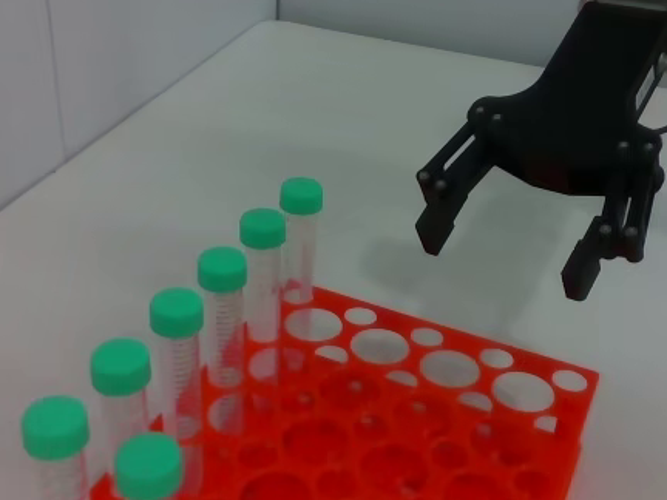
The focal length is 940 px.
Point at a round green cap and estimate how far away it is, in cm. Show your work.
Position in the image: (56, 422)
Edges: (55, 397), (55, 460)
Apparent span = 460 − 397 = 63 px
True span ≈ 2.0 cm
Depth = focal length × true span ÷ apparent span = 940 × 2.0 ÷ 63 = 29.8 cm
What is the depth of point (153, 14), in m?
0.769
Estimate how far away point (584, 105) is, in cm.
46.1
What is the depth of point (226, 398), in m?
0.417
